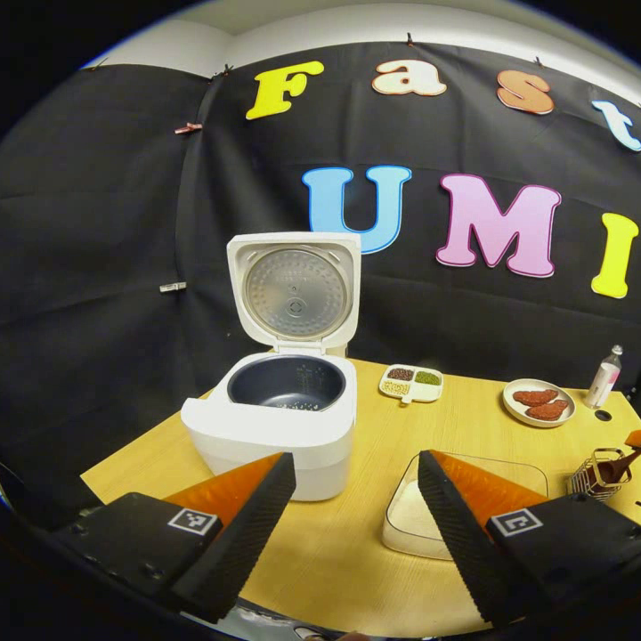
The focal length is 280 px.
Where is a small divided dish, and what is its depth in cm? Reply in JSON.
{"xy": [412, 384], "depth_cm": 70.3}
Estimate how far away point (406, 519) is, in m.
0.315
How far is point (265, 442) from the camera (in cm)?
27.9
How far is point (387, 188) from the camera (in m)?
0.734
